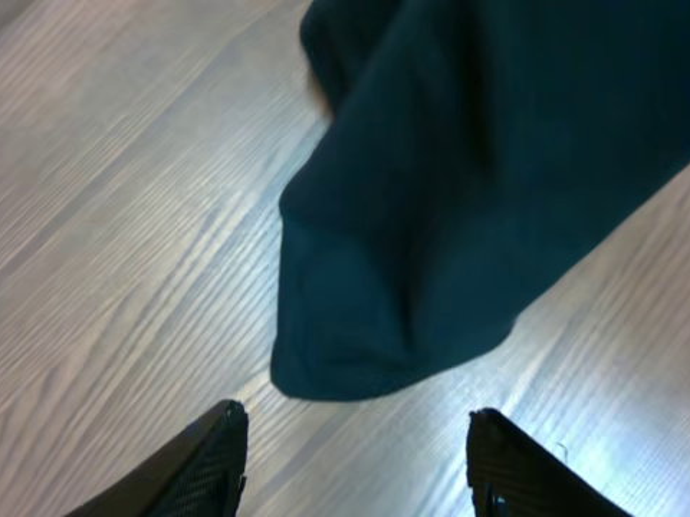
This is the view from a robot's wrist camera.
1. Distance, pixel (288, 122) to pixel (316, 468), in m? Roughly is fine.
0.29 m
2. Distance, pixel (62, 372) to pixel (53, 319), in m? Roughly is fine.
0.04 m
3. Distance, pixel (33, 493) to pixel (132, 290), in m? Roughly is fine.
0.18 m
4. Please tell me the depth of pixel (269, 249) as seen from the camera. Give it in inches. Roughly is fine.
16 in
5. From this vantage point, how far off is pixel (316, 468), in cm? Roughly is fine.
38 cm
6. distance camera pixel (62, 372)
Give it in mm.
387 mm
